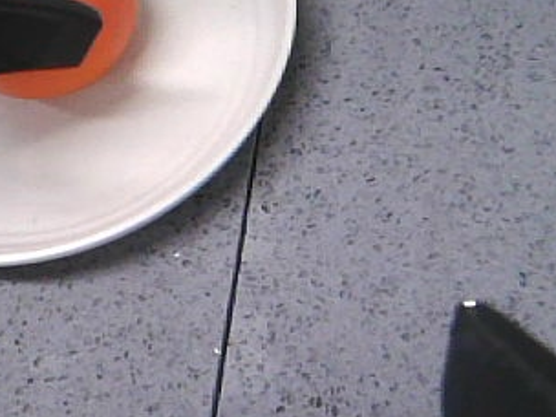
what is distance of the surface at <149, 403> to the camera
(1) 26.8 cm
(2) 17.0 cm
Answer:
(1)
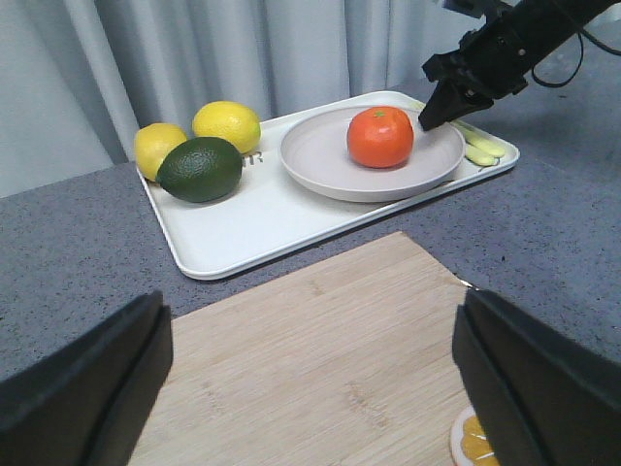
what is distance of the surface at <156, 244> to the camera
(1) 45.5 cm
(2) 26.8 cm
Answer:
(1)
